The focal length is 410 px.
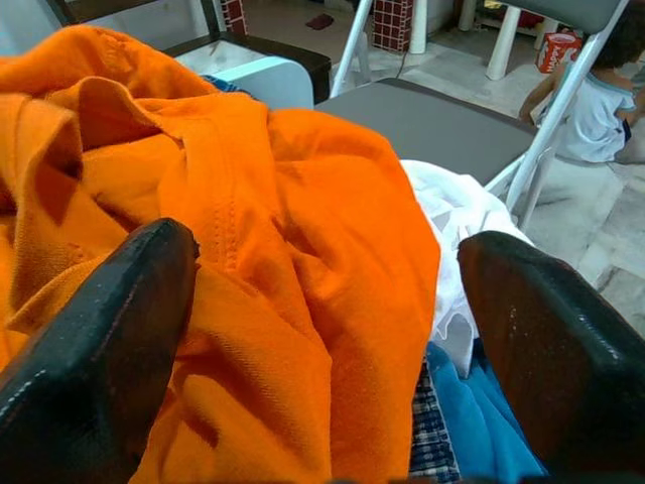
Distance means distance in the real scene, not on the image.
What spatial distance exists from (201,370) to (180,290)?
1.7cm

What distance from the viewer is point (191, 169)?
0.125 m

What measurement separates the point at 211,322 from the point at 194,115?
0.105 metres

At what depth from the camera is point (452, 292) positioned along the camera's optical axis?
0.629ft

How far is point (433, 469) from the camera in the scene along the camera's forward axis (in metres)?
0.142

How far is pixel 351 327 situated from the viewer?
0.101m

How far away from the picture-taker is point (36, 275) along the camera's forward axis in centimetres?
9.7

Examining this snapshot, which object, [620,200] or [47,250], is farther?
[620,200]

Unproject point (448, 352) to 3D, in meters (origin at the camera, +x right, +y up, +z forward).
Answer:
(0.062, -0.056, 0.201)

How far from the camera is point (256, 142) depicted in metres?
0.145

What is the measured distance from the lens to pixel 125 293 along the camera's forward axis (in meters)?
0.067

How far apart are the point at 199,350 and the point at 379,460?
4.8 centimetres

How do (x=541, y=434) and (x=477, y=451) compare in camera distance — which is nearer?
(x=541, y=434)

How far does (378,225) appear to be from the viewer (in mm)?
135

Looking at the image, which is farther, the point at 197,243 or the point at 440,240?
the point at 440,240

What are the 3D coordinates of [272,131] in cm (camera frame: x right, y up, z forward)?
(-2.0, 4.3, 16.6)

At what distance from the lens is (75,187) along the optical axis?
0.126m

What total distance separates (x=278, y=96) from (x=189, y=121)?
0.958ft

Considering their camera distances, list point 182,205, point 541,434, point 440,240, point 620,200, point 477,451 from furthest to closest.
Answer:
point 620,200 → point 440,240 → point 477,451 → point 182,205 → point 541,434

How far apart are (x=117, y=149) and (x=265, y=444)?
0.115m

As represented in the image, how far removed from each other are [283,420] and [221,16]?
1.200m

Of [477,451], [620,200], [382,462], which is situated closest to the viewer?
[382,462]

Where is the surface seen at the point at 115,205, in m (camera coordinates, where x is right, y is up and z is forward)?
(-0.064, 0.010, 0.125)
